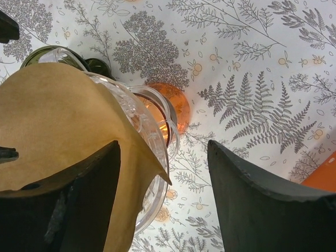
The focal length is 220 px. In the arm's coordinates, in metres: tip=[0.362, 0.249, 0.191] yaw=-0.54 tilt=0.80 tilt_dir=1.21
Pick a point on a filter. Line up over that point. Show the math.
Filter: pixel (49, 121)
Going straight down, the gripper lands at: (186, 119)
Error right in the image ≈ -0.069 m
Error up in the image ≈ 0.018 m
Image right, in the arm's axes = (cos(yaw), sin(yaw)) = (cos(-0.54), sin(-0.54)) = (0.858, -0.514)
Image up, in the arm's axes = (-sin(yaw), cos(yaw)) = (0.514, 0.858)
Move = error right × image right + error up × image up = -0.069 × (0.858, -0.514) + 0.018 × (0.514, 0.858) = (-0.050, 0.051) m
New position = tip + move = (0.362, 0.249) + (-0.050, 0.051) = (0.312, 0.300) m
Length of the move = √((-0.050)² + 0.051²) = 0.071 m
Lined up before moving (within 0.02 m)? 0.071 ≥ 0.02, so no
